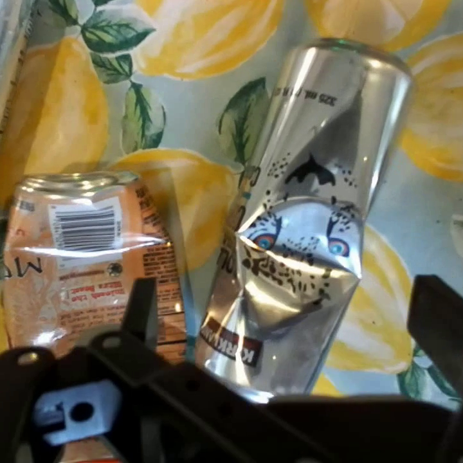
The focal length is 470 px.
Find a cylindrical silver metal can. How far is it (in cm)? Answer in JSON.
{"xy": [287, 277], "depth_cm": 19.3}
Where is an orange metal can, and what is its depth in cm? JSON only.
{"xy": [87, 236], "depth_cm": 21.1}
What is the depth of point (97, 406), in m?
0.114
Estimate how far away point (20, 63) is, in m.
0.231
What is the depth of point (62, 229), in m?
0.210
